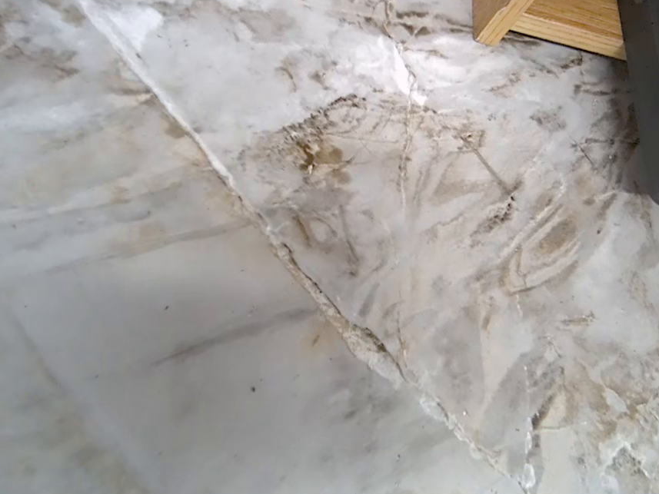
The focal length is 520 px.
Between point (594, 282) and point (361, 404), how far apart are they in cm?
12.3

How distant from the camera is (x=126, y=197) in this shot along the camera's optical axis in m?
0.192

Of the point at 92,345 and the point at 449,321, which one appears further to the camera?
the point at 449,321

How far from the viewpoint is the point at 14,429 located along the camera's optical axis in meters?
0.170

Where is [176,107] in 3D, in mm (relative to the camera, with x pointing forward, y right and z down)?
(203, -56, -49)

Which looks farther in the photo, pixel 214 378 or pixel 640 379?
pixel 640 379

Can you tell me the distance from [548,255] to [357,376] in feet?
0.337

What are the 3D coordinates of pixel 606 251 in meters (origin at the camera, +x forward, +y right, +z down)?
(0.234, 0.132, 0.002)

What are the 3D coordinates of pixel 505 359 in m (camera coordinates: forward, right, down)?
(0.211, 0.074, 0.044)

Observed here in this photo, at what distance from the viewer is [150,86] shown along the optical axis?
0.663 feet

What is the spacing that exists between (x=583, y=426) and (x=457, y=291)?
3.04 inches

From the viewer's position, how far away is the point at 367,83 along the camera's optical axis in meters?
0.223

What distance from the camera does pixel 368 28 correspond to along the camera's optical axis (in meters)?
0.230

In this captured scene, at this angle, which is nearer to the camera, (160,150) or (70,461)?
(70,461)

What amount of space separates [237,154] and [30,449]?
0.112 metres

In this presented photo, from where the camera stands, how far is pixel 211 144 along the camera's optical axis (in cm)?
20.3

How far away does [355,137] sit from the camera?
0.712 ft

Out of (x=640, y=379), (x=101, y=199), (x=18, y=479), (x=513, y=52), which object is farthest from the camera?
(x=513, y=52)

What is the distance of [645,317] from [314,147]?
17.1cm

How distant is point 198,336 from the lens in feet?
0.613

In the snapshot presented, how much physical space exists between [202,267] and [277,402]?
0.052m

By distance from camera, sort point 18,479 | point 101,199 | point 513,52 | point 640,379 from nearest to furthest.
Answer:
1. point 18,479
2. point 101,199
3. point 640,379
4. point 513,52

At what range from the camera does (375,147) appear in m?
0.218
